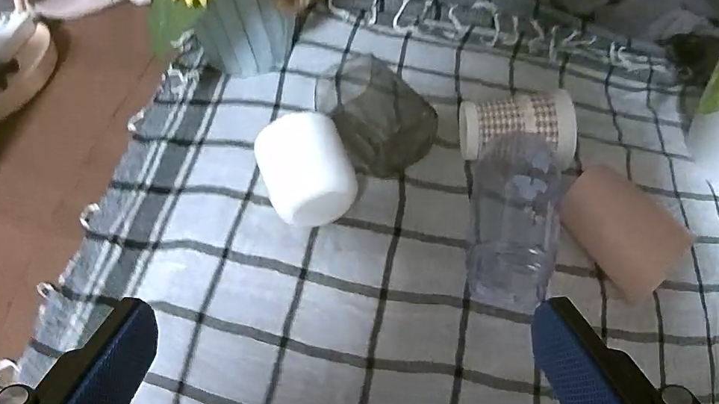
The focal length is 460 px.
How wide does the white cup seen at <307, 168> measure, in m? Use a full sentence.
The width of the white cup seen at <307, 168> is 0.063 m.

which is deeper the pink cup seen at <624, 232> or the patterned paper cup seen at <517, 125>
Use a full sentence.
From the camera's viewpoint, the farther of the pink cup seen at <624, 232> and the patterned paper cup seen at <517, 125> is the patterned paper cup.

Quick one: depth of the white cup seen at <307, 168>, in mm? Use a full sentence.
The distance from the camera to the white cup seen at <307, 168> is 320 mm.

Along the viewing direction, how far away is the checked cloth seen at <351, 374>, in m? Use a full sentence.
The checked cloth seen at <351, 374> is at a depth of 0.286 m.

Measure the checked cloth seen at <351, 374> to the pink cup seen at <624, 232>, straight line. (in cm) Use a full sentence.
The Euclidean distance from the checked cloth seen at <351, 374> to the pink cup seen at <624, 232> measures 22.6 cm.

